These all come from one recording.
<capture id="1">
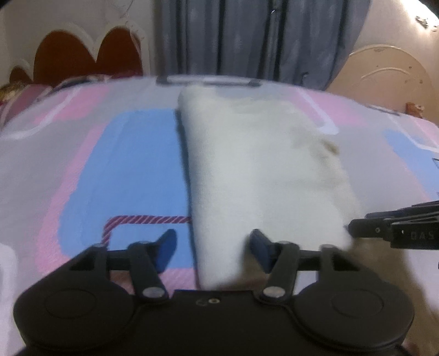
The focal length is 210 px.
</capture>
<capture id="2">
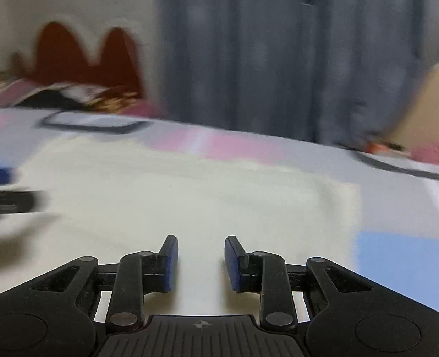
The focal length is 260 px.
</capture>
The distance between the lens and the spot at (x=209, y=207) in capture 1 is 17 centimeters.
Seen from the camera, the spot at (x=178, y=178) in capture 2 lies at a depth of 28 centimeters.
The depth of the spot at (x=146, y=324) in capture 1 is 4 centimeters.
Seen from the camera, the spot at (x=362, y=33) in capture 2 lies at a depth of 83 centimeters.
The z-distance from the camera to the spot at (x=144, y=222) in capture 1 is 18 centimeters.
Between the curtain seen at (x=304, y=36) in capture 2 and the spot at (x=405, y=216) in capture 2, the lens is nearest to the spot at (x=405, y=216) in capture 2.
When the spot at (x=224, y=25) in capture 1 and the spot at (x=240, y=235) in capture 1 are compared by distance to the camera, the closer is the spot at (x=240, y=235) in capture 1.
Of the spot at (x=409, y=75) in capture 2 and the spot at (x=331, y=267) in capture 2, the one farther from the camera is the spot at (x=409, y=75) in capture 2.
